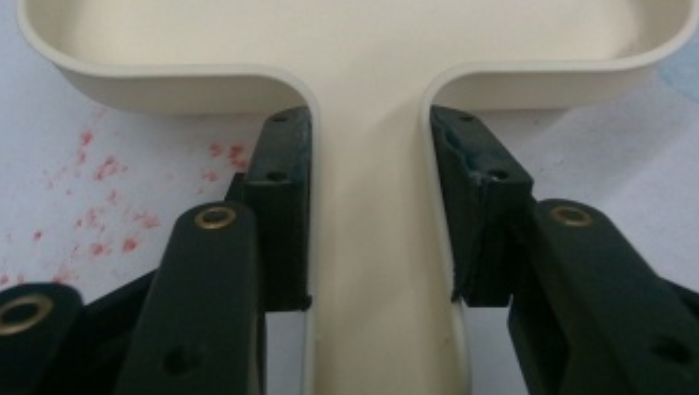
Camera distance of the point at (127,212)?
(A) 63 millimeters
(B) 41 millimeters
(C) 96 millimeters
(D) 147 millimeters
D
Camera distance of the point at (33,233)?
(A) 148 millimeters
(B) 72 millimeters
A
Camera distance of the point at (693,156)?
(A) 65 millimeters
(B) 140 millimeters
B
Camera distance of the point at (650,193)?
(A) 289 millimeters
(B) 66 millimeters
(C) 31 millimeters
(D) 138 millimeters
D
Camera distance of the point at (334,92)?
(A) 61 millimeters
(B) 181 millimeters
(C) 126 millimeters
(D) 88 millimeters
C
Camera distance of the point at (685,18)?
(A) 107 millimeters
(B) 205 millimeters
A
